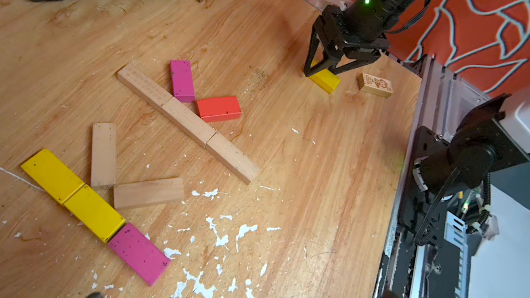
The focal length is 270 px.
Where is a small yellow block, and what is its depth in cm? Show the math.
Position in the image: (88, 205)
Edges: (74, 193), (116, 232)
Span in pixels = √((116 - 74)² + (232 - 193)²) = 57 px
Actual span ≈ 5.9 cm
Distance from the camera = focal length · actual span / span in pixels = 270 · 5.9 / 57 = 27.9 cm
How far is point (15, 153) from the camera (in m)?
0.301
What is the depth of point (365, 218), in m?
0.389
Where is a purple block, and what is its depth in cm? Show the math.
Position in the image: (133, 247)
Edges: (118, 232), (161, 274)
Span in pixels = √((161 - 118)² + (274 - 232)²) = 60 px
Actual span ≈ 6.0 cm
Distance from the camera = focal length · actual span / span in pixels = 270 · 6.0 / 60 = 27.0 cm
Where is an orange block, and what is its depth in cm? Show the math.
Position in the image: (217, 108)
Edges: (199, 111), (239, 106)
Span in pixels = √((239 - 199)² + (111 - 106)²) = 40 px
Actual span ≈ 5.9 cm
Distance from the camera = focal length · actual span / span in pixels = 270 · 5.9 / 40 = 39.8 cm
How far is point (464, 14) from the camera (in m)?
0.544
